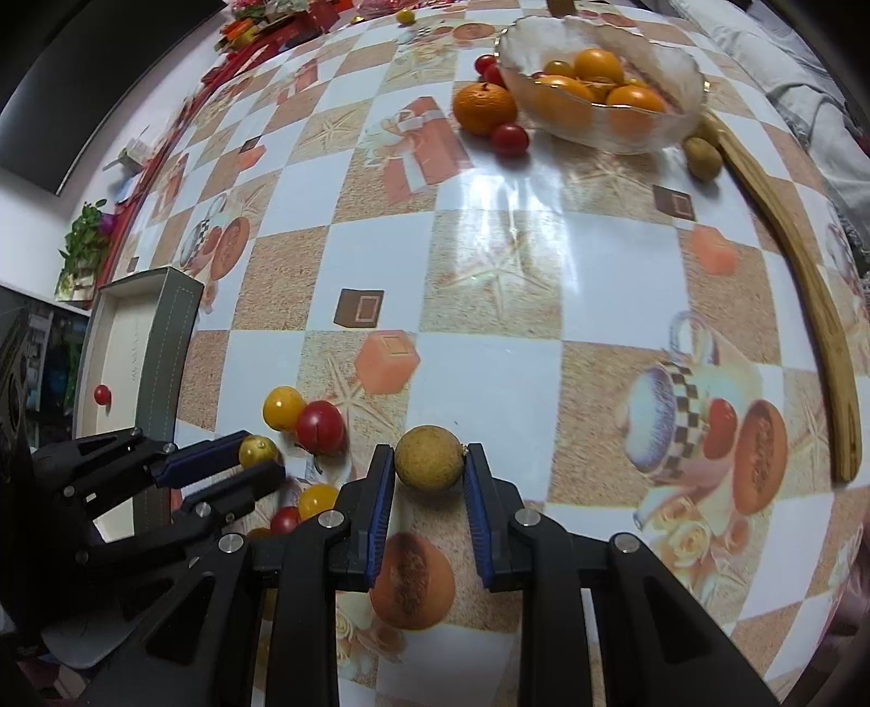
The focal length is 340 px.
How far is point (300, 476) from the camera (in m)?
0.15
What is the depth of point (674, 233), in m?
0.12
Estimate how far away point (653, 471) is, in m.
0.11
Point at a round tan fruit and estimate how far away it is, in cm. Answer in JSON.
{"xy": [428, 458], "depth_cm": 10.4}
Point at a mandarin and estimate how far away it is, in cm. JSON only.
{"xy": [484, 107], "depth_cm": 13.6}
